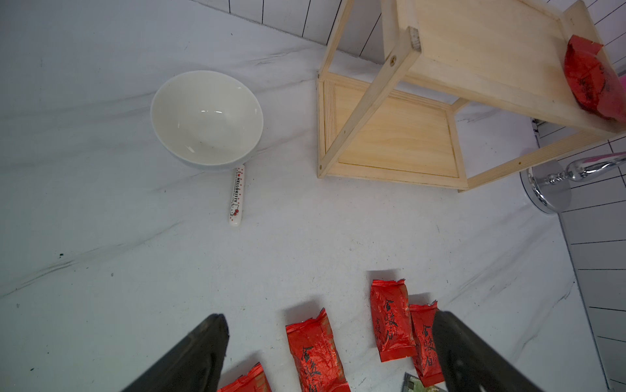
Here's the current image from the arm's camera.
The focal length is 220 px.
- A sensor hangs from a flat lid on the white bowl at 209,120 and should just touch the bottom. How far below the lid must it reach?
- 5.6 centimetres
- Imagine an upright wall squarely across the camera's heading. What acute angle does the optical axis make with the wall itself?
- 23°
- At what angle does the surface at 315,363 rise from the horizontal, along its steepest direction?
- 2°
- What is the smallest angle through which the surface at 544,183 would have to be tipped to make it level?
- 7°
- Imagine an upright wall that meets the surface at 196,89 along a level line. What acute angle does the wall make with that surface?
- 28°
